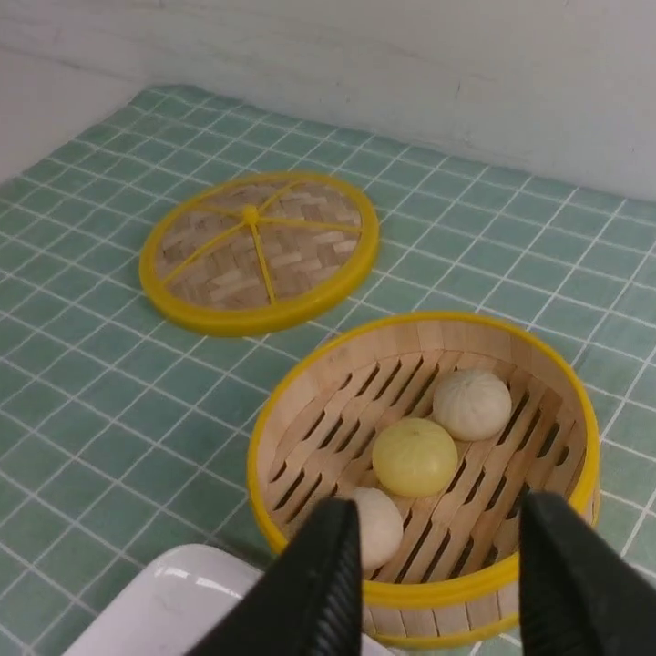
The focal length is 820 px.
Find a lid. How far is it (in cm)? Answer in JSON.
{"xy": [260, 253], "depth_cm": 75.6}
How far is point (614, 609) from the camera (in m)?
0.083
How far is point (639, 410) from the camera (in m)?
0.600
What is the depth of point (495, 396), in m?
0.541
